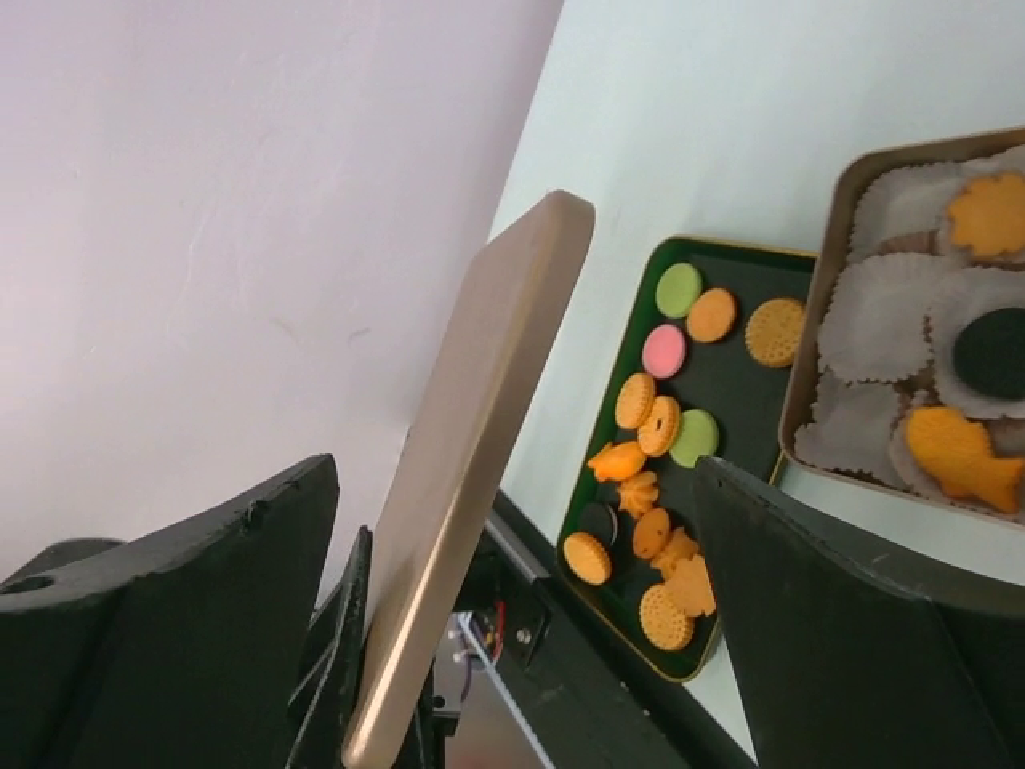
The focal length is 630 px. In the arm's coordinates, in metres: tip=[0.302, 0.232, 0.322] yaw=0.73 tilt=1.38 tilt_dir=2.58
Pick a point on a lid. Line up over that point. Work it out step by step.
Lid: at (481, 433)
Spot straight below the gripper: (1009, 535)
Gap right in the picture ≈ -0.019 m
Gap up in the picture ≈ 0.012 m
Picture right, in the arm's axes = (cos(yaw), sin(yaw)) = (cos(0.73), sin(0.73)) = (0.745, 0.667)
Picture up, in the arm's axes = (-sin(yaw), cos(yaw)) = (-0.667, 0.745)
Move = gap right × picture right + gap up × picture up = -0.019 × (0.745, 0.667) + 0.012 × (-0.667, 0.745) = (-0.022, -0.004) m
Target = tip + move = (0.302, 0.232) + (-0.022, -0.004) = (0.280, 0.228) m
Length of the move = √((-0.022)² + (-0.004)²) = 0.022 m
Lined up to begin with (within 0.02 m)? 0.022 ≥ 0.02, so no
